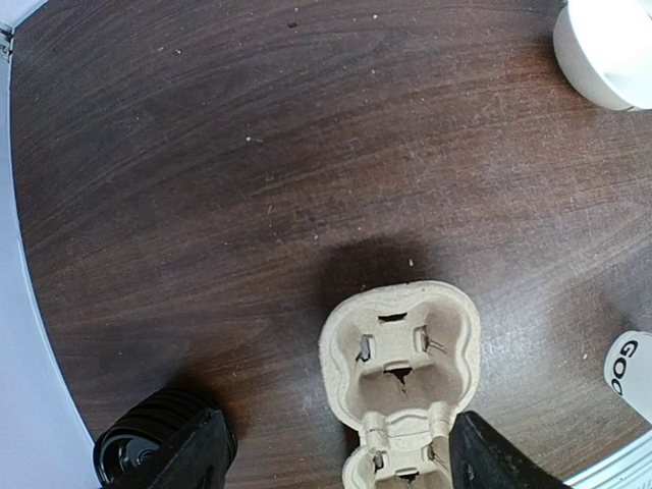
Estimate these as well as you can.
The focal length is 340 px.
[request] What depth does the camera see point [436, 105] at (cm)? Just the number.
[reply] 23.7
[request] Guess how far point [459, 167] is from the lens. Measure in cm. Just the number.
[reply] 24.0
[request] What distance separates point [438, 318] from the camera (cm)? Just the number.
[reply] 23.5
